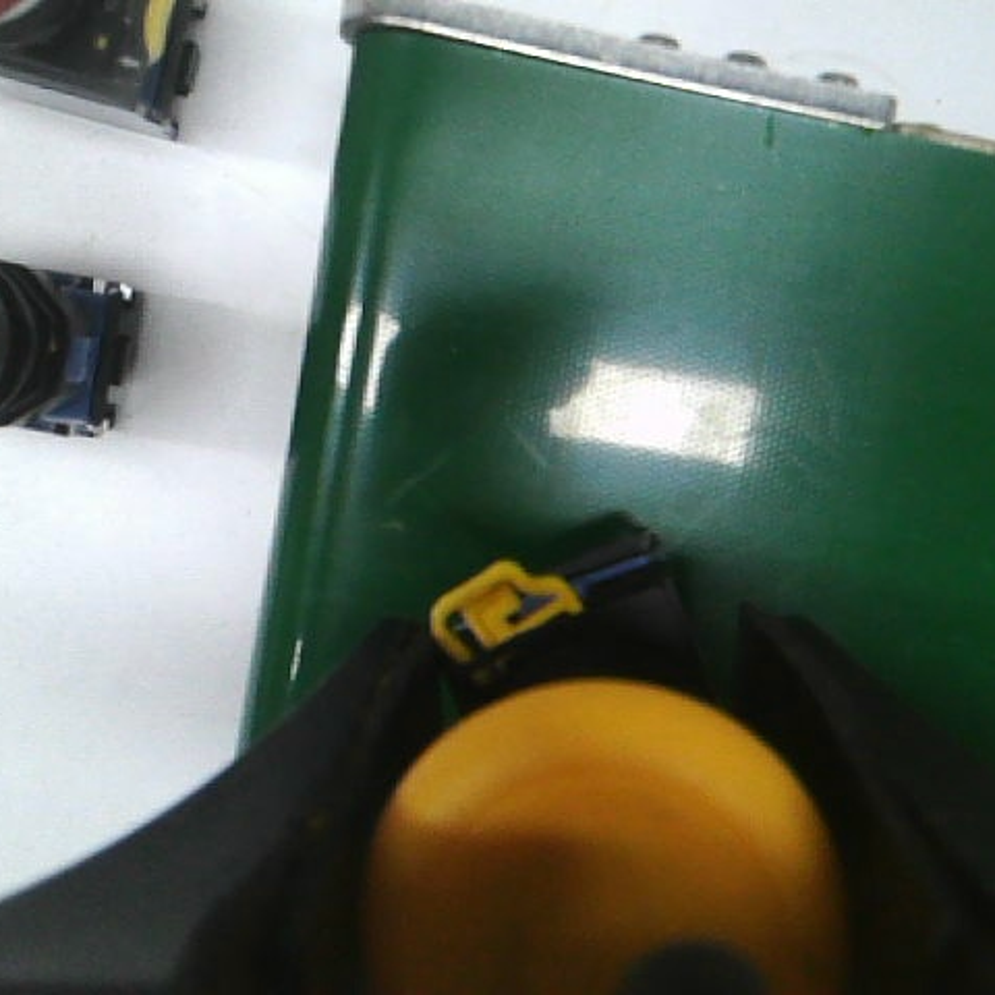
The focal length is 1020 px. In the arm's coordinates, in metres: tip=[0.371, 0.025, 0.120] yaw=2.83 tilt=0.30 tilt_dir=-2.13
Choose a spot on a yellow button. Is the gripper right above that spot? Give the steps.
Yellow button: pixel (604, 830)
Spot straight below the gripper: (580, 745)
Offset right in the image ≈ -0.002 m
Offset up in the image ≈ 0.006 m (as if seen from straight overhead; perspective puts the point's pixel below the landing spot)
Image right, in the arm's axes = (cos(yaw), sin(yaw)) = (cos(2.83), sin(2.83)) = (-0.952, 0.307)
Image up, in the arm's axes = (-sin(yaw), cos(yaw)) = (-0.307, -0.952)
Move = offset right × image right + offset up × image up = -0.002 × (-0.952, 0.307) + 0.006 × (-0.307, -0.952) = (0.000, -0.006) m
Goal = tip + move = (0.371, 0.025) + (0.000, -0.006) = (0.371, 0.019) m
Distance to move = √(0.000² + (-0.006)²) = 0.006 m
Lined up (within 0.02 m)? 0.006 < 0.02, so yes
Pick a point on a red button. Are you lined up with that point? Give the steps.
Red button: pixel (13, 351)
Spot straight below the gripper: (580, 745)
Offset right in the image ≈ -0.087 m
Offset up in the image ≈ 0.044 m
Image right, in the arm's axes = (cos(yaw), sin(yaw)) = (cos(2.83), sin(2.83)) = (-0.952, 0.307)
Image up, in the arm's axes = (-sin(yaw), cos(yaw)) = (-0.307, -0.952)
Move = offset right × image right + offset up × image up = -0.087 × (-0.952, 0.307) + 0.044 × (-0.307, -0.952) = (0.069, -0.069) m
Goal = tip + move = (0.371, 0.025) + (0.069, -0.069) = (0.440, -0.044) m
Distance to move = √(0.069² + (-0.069)²) = 0.098 m
Lined up (within 0.02 m)? 0.098 ≥ 0.02, so no
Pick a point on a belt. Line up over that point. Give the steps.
Belt: pixel (853, 413)
Spot straight below the gripper: (580, 745)
Offset right in the image ≈ 0.043 m
Offset up in the image ≈ 0.038 m
Image right, in the arm's axes = (cos(yaw), sin(yaw)) = (cos(2.83), sin(2.83)) = (-0.952, 0.307)
Image up, in the arm's axes = (-sin(yaw), cos(yaw)) = (-0.307, -0.952)
Move = offset right × image right + offset up × image up = 0.043 × (-0.952, 0.307) + 0.038 × (-0.307, -0.952) = (-0.053, -0.023) m
Goal = tip + move = (0.371, 0.025) + (-0.053, -0.023) = (0.318, 0.002) m
Distance to move = √((-0.053)² + (-0.023)²) = 0.058 m
Lined up to begin with (within 0.02 m)? 0.058 ≥ 0.02, so no
